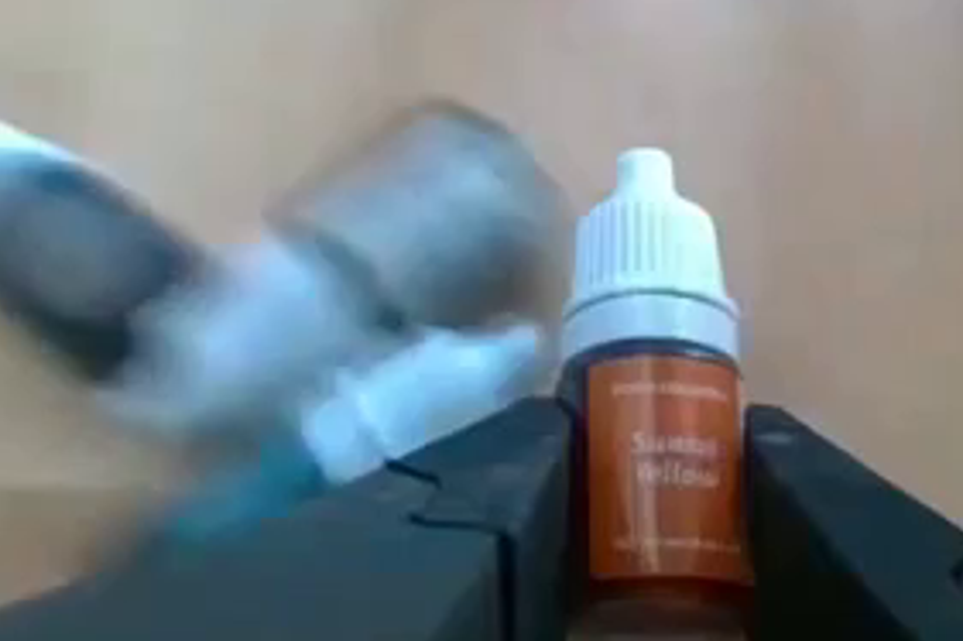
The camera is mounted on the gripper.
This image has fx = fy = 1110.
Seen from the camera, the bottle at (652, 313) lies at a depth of 10.3 centimetres.
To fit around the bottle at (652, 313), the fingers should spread 1.6 centimetres.
